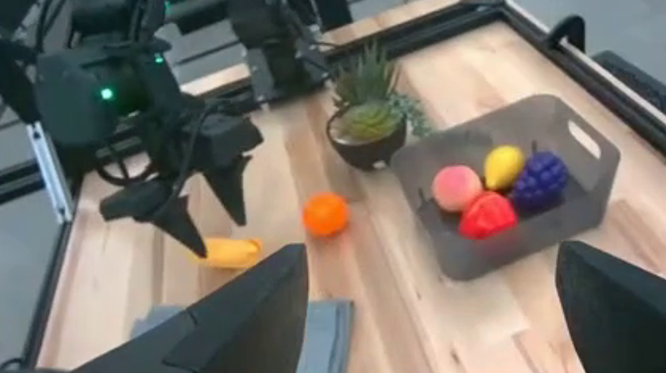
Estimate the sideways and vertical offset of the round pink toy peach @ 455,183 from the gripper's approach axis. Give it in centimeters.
Shift 6.2 centimeters right and 14.6 centimeters down.
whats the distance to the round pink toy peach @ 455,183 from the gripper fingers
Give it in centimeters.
44.2 centimeters from the fingertips.
